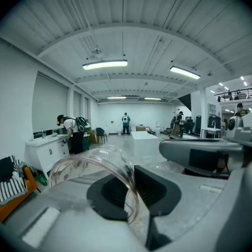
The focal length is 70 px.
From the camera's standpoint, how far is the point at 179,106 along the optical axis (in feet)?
14.89

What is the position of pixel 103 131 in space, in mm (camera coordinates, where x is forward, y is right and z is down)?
(3277, -986, 231)

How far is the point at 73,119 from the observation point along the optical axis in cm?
153.2

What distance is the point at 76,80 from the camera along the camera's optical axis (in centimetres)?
236.1

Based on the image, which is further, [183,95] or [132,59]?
[183,95]

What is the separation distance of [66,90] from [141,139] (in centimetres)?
323.8

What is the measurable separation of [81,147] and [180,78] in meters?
4.09

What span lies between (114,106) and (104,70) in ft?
9.16

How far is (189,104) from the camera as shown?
11.689ft

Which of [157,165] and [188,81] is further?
[188,81]

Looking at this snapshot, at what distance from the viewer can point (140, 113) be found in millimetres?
4906

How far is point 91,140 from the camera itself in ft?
10.96

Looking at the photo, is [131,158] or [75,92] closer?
[131,158]

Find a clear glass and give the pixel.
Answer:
[93,160]

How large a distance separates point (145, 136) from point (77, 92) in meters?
3.52

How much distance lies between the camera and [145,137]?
215.7cm

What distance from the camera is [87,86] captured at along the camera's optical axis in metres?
3.01

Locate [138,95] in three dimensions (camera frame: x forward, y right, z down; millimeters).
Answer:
(4307, 754, -1851)
